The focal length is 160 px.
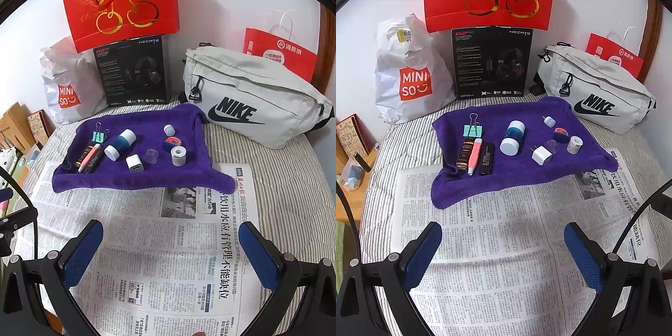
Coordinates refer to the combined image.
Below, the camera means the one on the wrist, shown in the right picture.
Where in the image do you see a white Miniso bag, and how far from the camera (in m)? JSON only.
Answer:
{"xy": [407, 75], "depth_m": 0.281}

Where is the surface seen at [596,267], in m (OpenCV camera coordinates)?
(0.047, 0.049, 0.058)

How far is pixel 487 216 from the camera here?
0.254m

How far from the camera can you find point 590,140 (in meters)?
0.333

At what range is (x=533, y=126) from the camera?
15.11 inches

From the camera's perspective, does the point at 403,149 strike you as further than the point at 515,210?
Yes

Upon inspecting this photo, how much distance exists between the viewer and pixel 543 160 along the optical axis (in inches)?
11.60

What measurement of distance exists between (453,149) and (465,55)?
0.860 feet

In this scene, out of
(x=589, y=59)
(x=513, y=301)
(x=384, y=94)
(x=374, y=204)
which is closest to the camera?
(x=513, y=301)

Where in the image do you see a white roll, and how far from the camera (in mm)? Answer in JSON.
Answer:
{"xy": [574, 144], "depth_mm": 315}

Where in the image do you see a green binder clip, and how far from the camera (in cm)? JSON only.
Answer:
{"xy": [474, 128], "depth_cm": 34.5}

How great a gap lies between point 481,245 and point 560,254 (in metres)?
0.126

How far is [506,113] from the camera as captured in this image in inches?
15.40

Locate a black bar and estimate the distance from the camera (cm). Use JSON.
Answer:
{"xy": [486, 157], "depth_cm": 30.5}

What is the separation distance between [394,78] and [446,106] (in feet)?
0.622

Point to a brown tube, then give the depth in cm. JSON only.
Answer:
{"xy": [464, 153], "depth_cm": 31.1}

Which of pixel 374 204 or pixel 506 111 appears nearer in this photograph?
pixel 374 204

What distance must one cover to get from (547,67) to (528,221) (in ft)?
1.463

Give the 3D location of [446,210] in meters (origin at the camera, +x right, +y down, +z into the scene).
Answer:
(-0.101, 0.073, 0.255)

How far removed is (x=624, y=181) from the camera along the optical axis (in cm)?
30.2

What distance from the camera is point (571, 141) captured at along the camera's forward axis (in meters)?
0.319

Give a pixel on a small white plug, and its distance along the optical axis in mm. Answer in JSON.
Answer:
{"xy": [548, 121], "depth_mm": 375}

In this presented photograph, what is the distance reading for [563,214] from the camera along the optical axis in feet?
0.847
